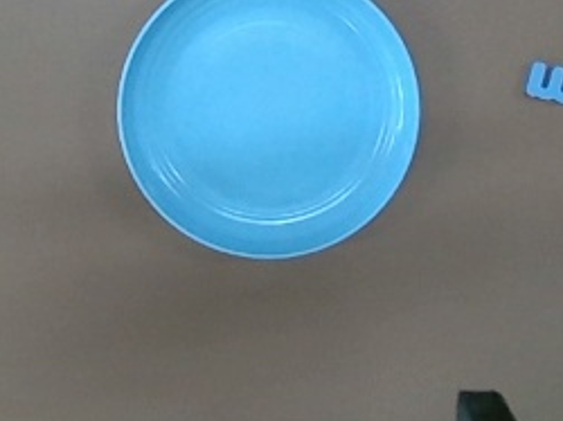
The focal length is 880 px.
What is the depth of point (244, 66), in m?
0.58
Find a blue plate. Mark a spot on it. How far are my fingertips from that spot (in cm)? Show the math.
Where the fingertips would meet: pixel (202, 412), depth ~ 16.4 cm
Blue plate: pixel (266, 84), depth ~ 58.5 cm
Forward = object depth - fingertip depth = 58.5 - 16.4 = 42.1 cm
Right of the fingertips ~ 1.7 cm
Down from the fingertips ~ -6.1 cm
Straight-line distance = sqrt(forward**2 + right**2 + down**2) = sqrt(42.1**2 + 1.7**2 + (-6.1)**2) = 42.6 cm
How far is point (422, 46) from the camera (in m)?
0.59
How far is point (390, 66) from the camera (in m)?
0.57
